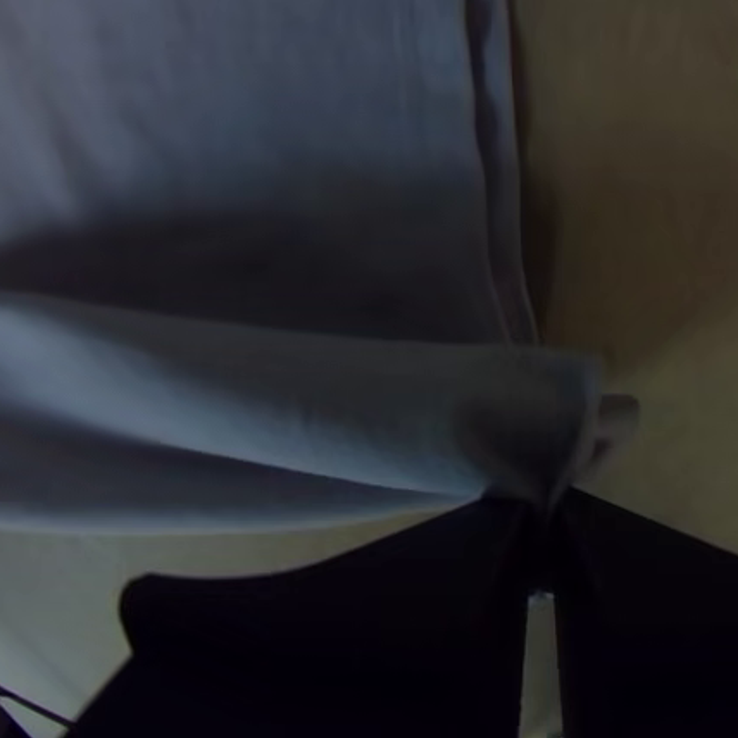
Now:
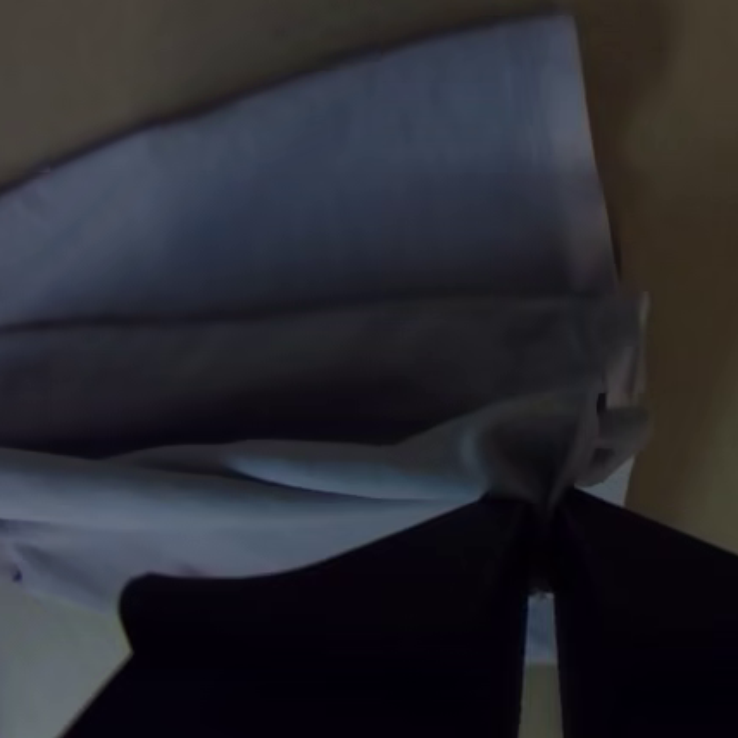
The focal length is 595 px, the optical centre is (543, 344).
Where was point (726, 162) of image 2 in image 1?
out of view
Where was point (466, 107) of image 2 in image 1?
out of view
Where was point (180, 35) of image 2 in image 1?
out of view
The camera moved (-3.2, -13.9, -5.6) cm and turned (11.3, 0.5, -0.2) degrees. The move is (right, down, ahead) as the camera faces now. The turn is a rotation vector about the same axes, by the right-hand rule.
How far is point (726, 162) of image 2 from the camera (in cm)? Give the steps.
In image 1: out of view, so can't triangulate
Estimated depth ≈ 16.6 cm
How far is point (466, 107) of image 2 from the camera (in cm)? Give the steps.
In image 1: out of view, so can't triangulate
Estimated depth ≈ 13.7 cm
